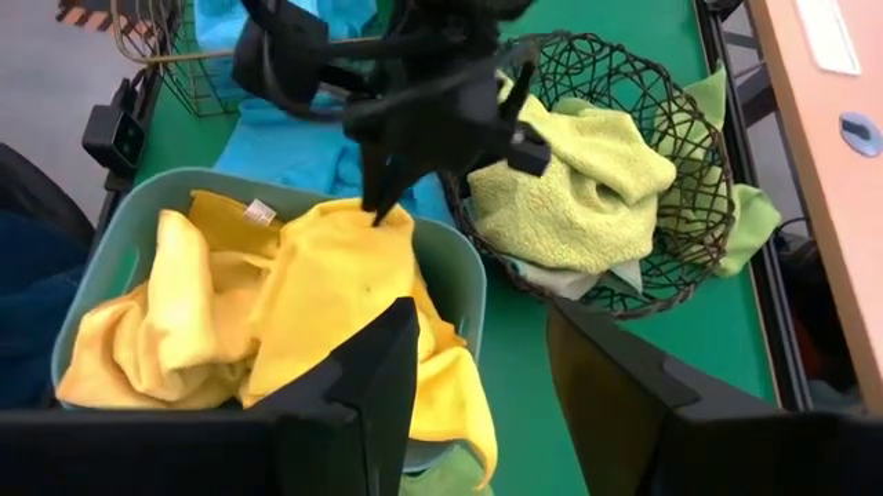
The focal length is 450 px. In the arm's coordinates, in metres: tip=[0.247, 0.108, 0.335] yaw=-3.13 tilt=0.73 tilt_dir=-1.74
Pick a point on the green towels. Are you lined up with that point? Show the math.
Green towels: pixel (593, 174)
Spot straight below the gripper: (394, 388)
Offset right in the picture ≈ 0.162 m
Offset up in the picture ≈ 0.180 m
Picture right, in the arm's axes = (cos(yaw), sin(yaw)) = (cos(-3.13), sin(-3.13)) = (-1.000, -0.012)
Picture up, in the arm's axes = (-sin(yaw), cos(yaw)) = (0.012, -1.000)
Move = offset right · picture right + offset up · picture up = 0.162 · (-1.000, -0.012) + 0.180 · (0.012, -1.000) = (-0.160, -0.182) m
Goal = tip + move = (0.247, 0.108) + (-0.160, -0.182) = (0.087, -0.074) m
Distance to move = √((-0.160)² + (-0.182)²) = 0.242 m
Lined up (within 0.02 m)? 0.242 ≥ 0.02, so no
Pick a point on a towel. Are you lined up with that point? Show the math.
Towel: pixel (338, 298)
Spot straight below the gripper: (394, 388)
Offset right in the picture ≈ -0.048 m
Offset up in the picture ≈ 0.048 m
Picture right, in the arm's axes = (cos(yaw), sin(yaw)) = (cos(-3.13), sin(-3.13)) = (-1.000, -0.012)
Picture up, in the arm's axes = (-sin(yaw), cos(yaw)) = (0.012, -1.000)
Move = offset right · picture right + offset up · picture up = -0.048 · (-1.000, -0.012) + 0.048 · (0.012, -1.000) = (0.049, -0.047) m
Goal = tip + move = (0.247, 0.108) + (0.049, -0.047) = (0.296, 0.061) m
Distance to move = √(0.049² + (-0.047)²) = 0.068 m
Lined up (within 0.02 m)? 0.068 ≥ 0.02, so no
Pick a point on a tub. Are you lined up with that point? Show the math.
Tub: pixel (462, 276)
Spot straight below the gripper: (394, 388)
Offset right in the picture ≈ 0.048 m
Offset up in the picture ≈ 0.088 m
Picture right, in the arm's axes = (cos(yaw), sin(yaw)) = (cos(-3.13), sin(-3.13)) = (-1.000, -0.012)
Picture up, in the arm's axes = (-sin(yaw), cos(yaw)) = (0.012, -1.000)
Move = offset right · picture right + offset up · picture up = 0.048 · (-1.000, -0.012) + 0.088 · (0.012, -1.000) = (-0.047, -0.089) m
Goal = tip + move = (0.247, 0.108) + (-0.047, -0.089) = (0.200, 0.019) m
Distance to move = √((-0.047)² + (-0.089)²) = 0.101 m
Lined up (within 0.02 m)? 0.101 ≥ 0.02, so no
